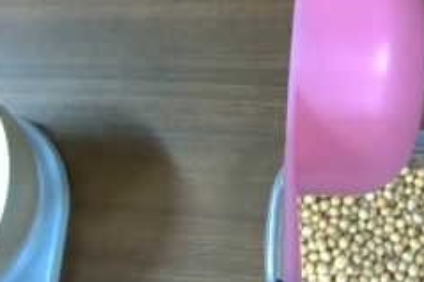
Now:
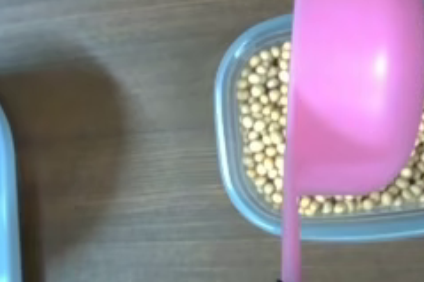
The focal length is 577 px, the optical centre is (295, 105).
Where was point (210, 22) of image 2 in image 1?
[270, 124]
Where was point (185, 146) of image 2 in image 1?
[227, 235]
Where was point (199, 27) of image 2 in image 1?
[259, 127]
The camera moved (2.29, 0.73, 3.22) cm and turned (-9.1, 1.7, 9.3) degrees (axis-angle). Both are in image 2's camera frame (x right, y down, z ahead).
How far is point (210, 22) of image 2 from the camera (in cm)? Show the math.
Match in image 1: (270, 124)
Lens distortion: small
With the camera's turn undone = (270, 124) rotated by (9.1, -1.7, -9.3) degrees = (249, 38)
Shift in x = 249 - 210 = 39 px
Pixels from centre = 249 - 295 = -46 px
Depth = (focal length · move right - pixels from centre · move ahead) / shift = (577 · 2.29 - (-46) · 3.22) / 39 = (1321.33 - (-148.12)) / 39 = 1469.45 / 39 = 37.7 cm
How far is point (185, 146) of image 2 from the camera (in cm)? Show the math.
Match in image 1: (227, 235)
Lens distortion: small
With the camera's turn undone = (227, 235) rotated by (9.1, -1.7, -9.3) degrees = (226, 152)
Shift in x = 226 - 185 = 41 px
Pixels from centre = 226 - 295 = -69 px
Depth = (focal length · move right - pixels from centre · move ahead) / shift = (577 · 2.29 - (-69) · 3.22) / 41 = (1321.33 - (-222.18)) / 41 = 1543.51 / 41 = 37.6 cm
